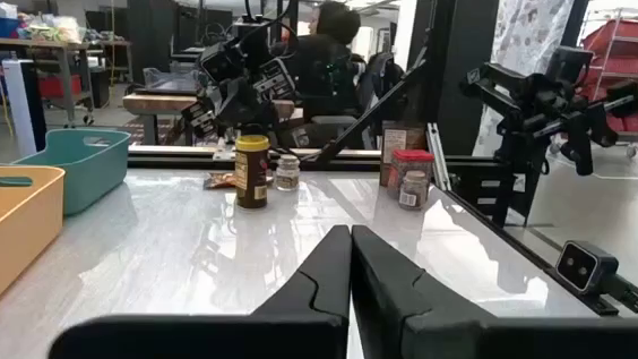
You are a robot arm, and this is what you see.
depth of the surface at (406, 122) 26.7 in
Measure the surface at (462, 216) to the surface at (225, 211), straight line. 14.6 in
From this vantage point, how far off is the surface at (537, 225)? 99.6 in
Check which of the surface at (621, 20) and the surface at (225, 211) is farther from the camera. the surface at (621, 20)
Identify the one closer to the camera: the surface at (462, 216) or the surface at (17, 323). the surface at (17, 323)
